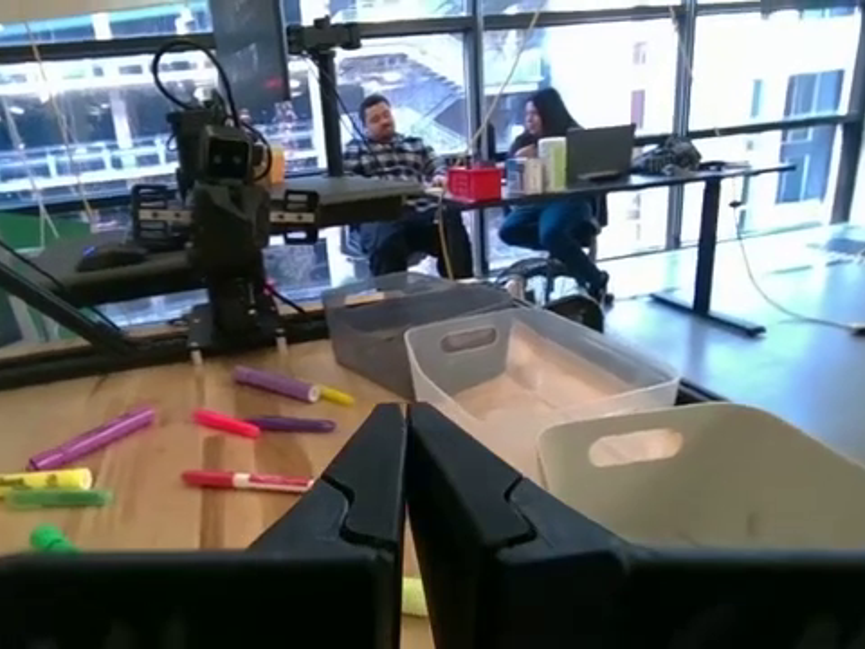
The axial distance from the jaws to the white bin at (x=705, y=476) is 19.8 cm.
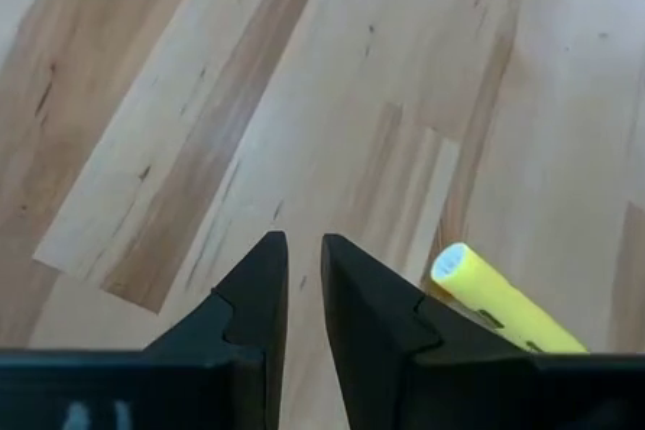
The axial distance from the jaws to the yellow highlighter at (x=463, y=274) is 5.3 cm.
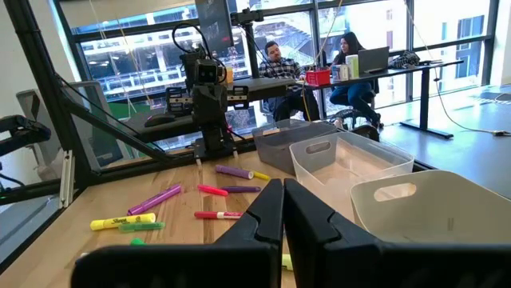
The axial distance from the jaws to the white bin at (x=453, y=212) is 18.0 cm.
